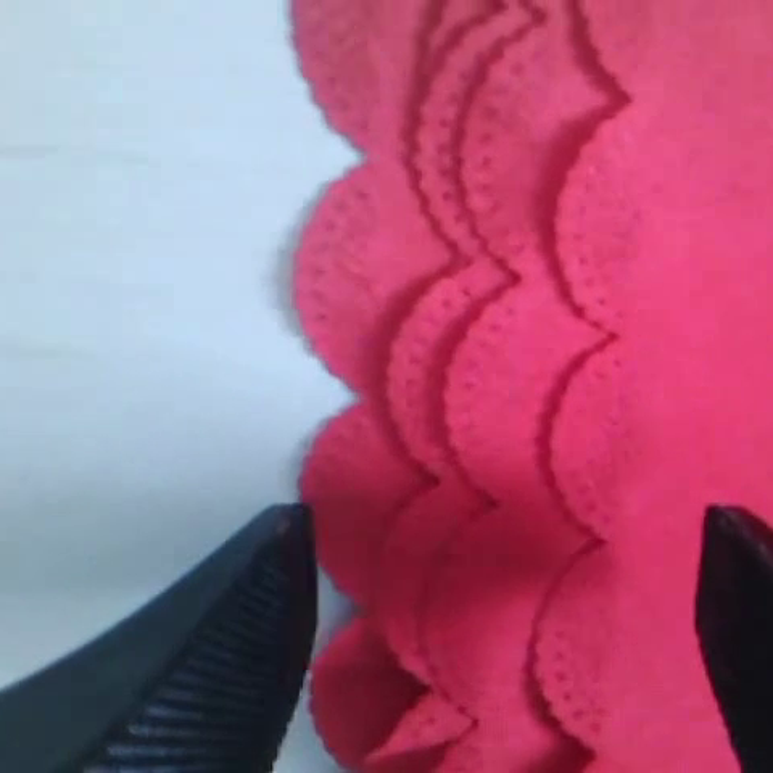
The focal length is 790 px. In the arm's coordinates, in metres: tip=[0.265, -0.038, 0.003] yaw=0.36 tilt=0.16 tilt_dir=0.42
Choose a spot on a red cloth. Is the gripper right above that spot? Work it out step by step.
Red cloth: pixel (657, 258)
Where the gripper would land: (507, 527)
Error right in the image ≈ 0.023 m
Error up in the image ≈ 0.042 m
Image right, in the arm's axes = (cos(yaw), sin(yaw)) = (cos(0.36), sin(0.36)) = (0.936, 0.352)
Image up, in the arm's axes = (-sin(yaw), cos(yaw)) = (-0.352, 0.936)
Move = error right · image right + error up · image up = 0.023 · (0.936, 0.352) + 0.042 · (-0.352, 0.936) = (0.007, 0.047) m
Target = tip + move = (0.265, -0.038) + (0.007, 0.047) = (0.272, 0.009) m
Distance to move = √(0.007² + 0.047²) = 0.048 m
Lined up (within 0.02 m)? 0.048 ≥ 0.02, so no
